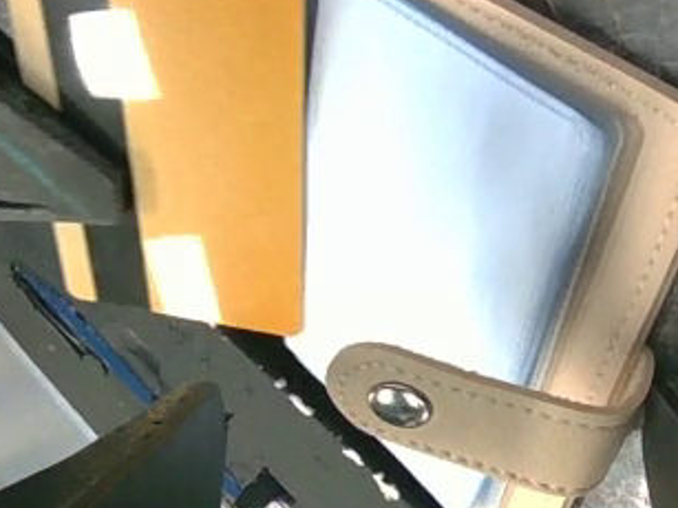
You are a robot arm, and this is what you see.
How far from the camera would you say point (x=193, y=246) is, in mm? 200 mm
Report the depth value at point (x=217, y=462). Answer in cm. 14.3 cm
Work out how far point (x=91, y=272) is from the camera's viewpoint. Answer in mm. 212 mm
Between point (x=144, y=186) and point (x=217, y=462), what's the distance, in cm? 7.2 cm
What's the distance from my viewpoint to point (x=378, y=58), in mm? 161 mm
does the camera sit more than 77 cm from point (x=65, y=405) No
